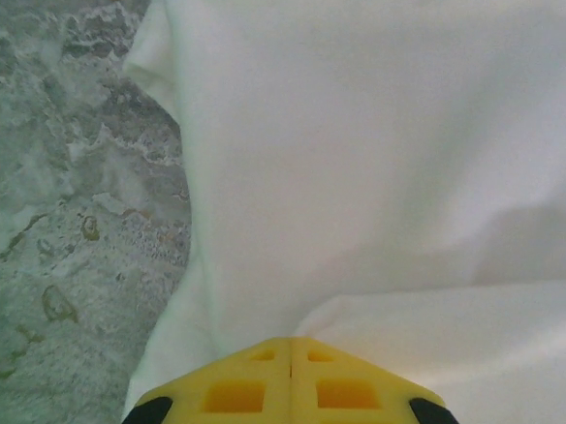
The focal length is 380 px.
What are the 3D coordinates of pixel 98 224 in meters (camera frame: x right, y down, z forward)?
(-0.064, 0.004, 0.131)

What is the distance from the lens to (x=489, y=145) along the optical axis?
9.7cm

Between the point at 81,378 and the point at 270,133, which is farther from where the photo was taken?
the point at 81,378

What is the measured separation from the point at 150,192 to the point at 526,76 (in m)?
0.113

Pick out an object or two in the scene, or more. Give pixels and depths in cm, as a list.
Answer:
- white t-shirt [377, 157]: 10.0 cm

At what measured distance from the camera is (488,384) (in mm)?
103

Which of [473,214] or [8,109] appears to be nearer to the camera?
[473,214]

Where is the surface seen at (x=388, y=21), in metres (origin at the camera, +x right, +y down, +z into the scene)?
(0.027, -0.048, 0.096)

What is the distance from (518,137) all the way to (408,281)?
0.154ft

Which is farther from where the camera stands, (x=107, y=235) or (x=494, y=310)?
(x=107, y=235)

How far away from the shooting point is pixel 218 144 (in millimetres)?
99

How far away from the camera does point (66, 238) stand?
13.5 cm

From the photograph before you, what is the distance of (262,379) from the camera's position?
0.231 ft

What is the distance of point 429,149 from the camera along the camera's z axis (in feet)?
0.324

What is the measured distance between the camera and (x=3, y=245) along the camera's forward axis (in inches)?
5.52

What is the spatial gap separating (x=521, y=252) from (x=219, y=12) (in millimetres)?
101

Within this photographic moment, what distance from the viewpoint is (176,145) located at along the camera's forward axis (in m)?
0.121

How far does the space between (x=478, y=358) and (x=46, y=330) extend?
0.149 m
